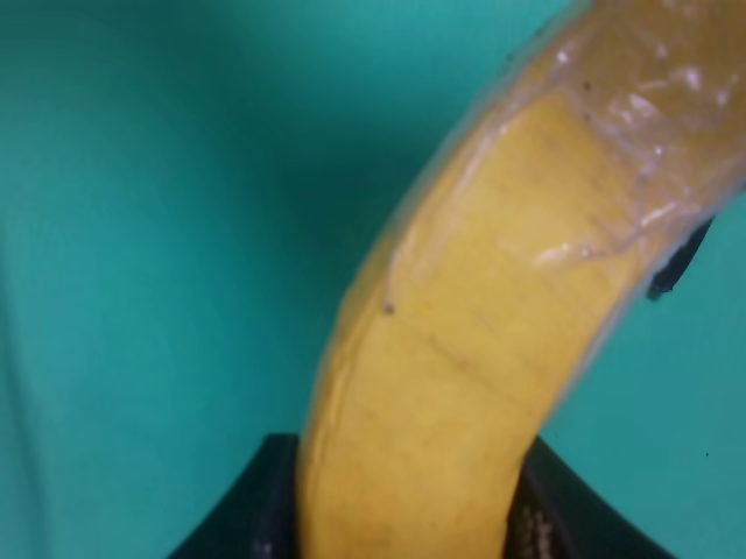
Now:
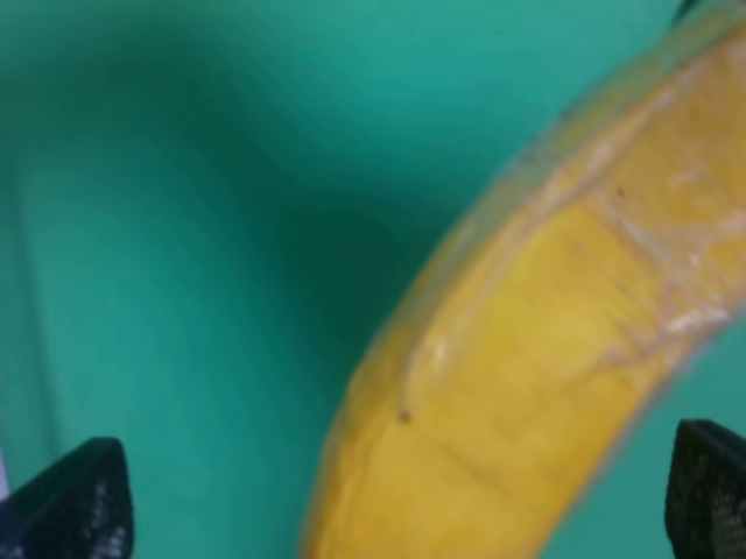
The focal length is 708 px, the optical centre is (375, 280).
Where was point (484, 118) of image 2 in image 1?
[475, 51]
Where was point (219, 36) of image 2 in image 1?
out of view
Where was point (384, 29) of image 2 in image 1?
out of view
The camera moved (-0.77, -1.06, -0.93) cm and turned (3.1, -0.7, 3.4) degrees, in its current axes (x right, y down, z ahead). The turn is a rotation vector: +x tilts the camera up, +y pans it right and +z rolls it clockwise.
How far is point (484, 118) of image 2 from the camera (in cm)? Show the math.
Same point in image 1: (475, 51)
Lens distortion: small
With the camera's turn undone = (475, 51) rotated by (-3.1, 0.7, -3.4) degrees = (470, 87)
Parallax in y = 87 - 118 = -31 px
Pixels from centre = 87 - 280 = -193 px
Depth = (focal length × move down - pixels from centre × move ahead) / parallax = (708 × (-1.06) - (-193) × (-0.93)) / (-31) = (-750.48 - 179.49) / (-31) = -929.97 / (-31) = 30.0 cm
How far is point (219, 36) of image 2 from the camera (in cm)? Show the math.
Same point in image 1: out of view, so can't triangulate
Estimated depth ≈ 29.1 cm
